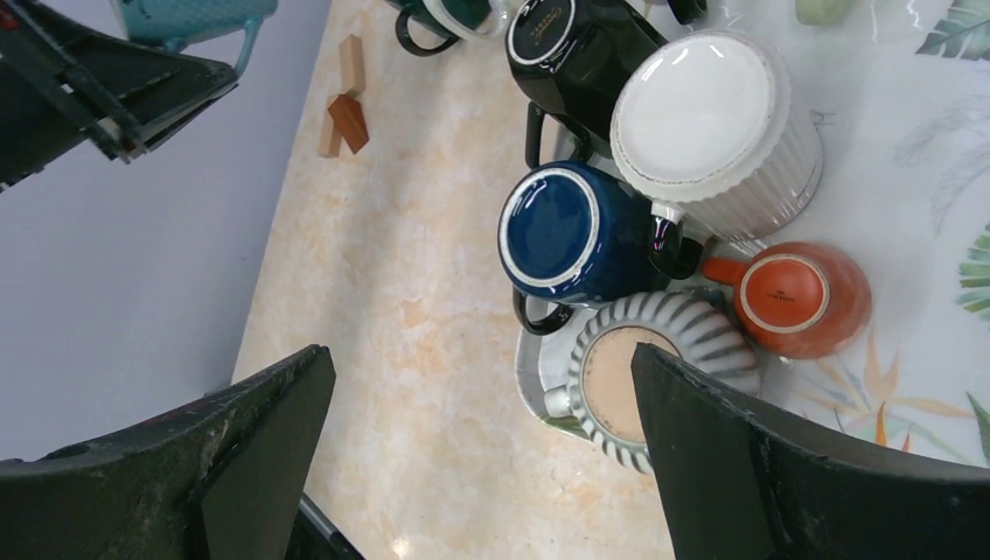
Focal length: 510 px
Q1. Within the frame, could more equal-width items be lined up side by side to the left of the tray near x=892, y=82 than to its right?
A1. yes

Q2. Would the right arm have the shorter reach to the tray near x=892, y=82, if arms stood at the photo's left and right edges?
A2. yes

